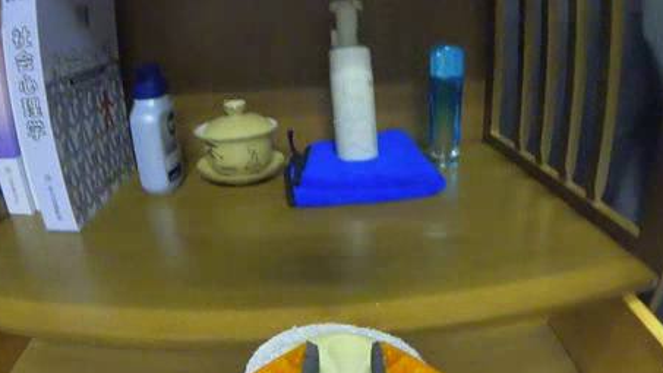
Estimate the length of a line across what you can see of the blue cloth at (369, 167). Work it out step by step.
Actual size: about 12.7 cm
Opposite edges: (296, 177), (428, 160)
Size in pixels = sqrt((428 - 296)^2 + (177 - 160)^2) = 133 px
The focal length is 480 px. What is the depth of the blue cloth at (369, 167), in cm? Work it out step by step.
Distance from the camera = focal length * actual size / size in pixels = 480 * 12.7 / 133 = 45.8 cm
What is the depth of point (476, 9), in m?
0.534
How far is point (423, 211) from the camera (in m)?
0.389
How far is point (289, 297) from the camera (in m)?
0.278
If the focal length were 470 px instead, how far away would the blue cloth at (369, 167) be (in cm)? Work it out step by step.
Distance from the camera = focal length * actual size / size in pixels = 470 * 12.7 / 133 = 44.9 cm
